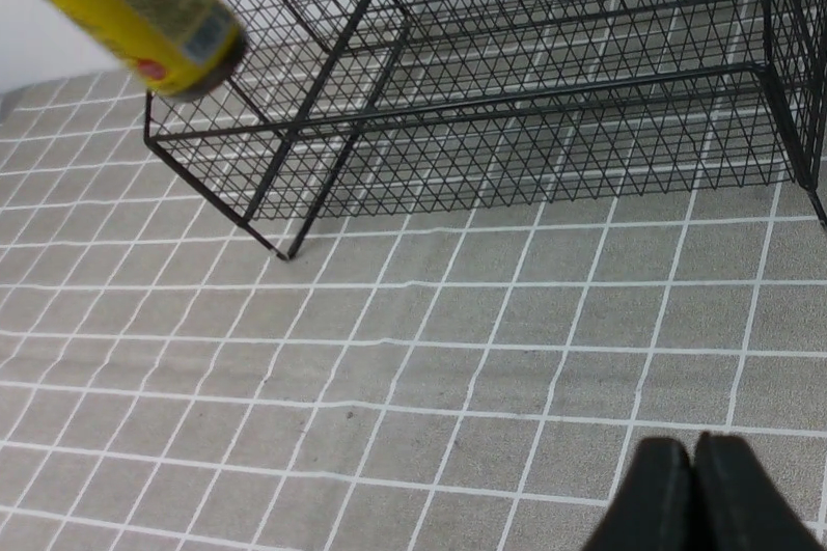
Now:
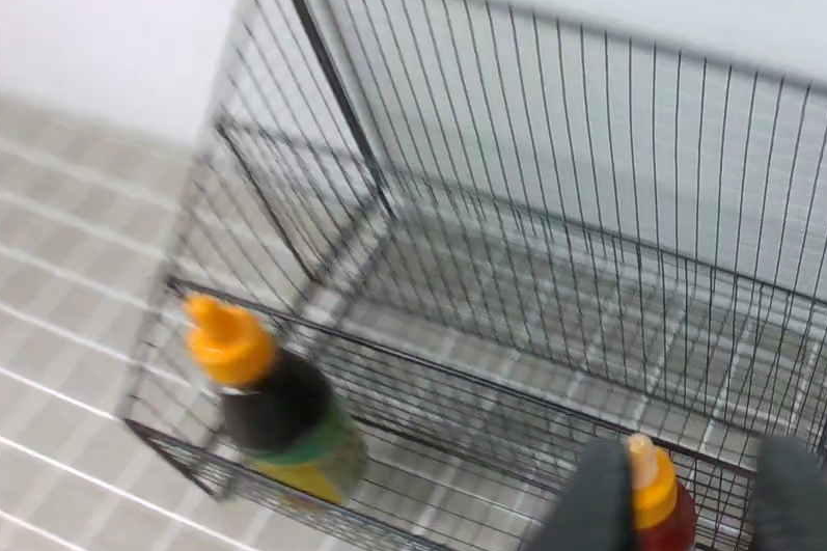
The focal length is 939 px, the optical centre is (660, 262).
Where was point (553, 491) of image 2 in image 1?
[590, 143]
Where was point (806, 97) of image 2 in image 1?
out of view
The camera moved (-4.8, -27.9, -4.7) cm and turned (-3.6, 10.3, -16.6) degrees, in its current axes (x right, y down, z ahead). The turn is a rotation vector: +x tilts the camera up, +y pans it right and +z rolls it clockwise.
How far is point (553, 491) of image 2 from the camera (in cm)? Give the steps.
Match in image 1: (590, 143)
Lens distortion: small
Corrected for the turn = (590, 143) rotated by (3.6, -10.3, 16.6) degrees = (464, 39)
Disparity in y = 39 − 491 = -452 px
Pixels from centre = 39 − 262 = -223 px
Depth = (focal length × move down − pixels from centre × move ahead) / disparity = (939 × (-27.9) − (-223) × (-4.7)) / (-452) = (-26198.1 − 1048.1) / (-452) = -27246.2 / (-452) = 60.3 cm
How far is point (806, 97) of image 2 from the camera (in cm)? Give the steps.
Match in image 1: out of view, so can't triangulate
Depth by eye ≈ 46.9 cm
